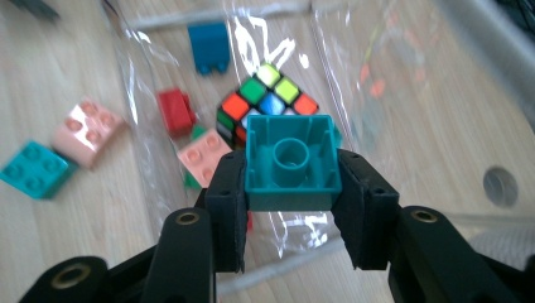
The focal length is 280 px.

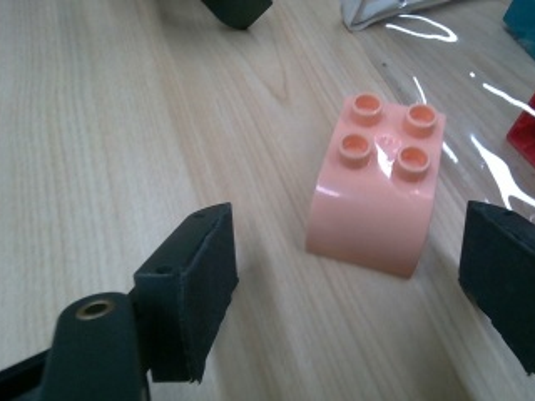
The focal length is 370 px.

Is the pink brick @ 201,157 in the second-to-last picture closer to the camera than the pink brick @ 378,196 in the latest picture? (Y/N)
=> N
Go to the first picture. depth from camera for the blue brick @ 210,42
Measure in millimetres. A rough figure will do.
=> 228 mm
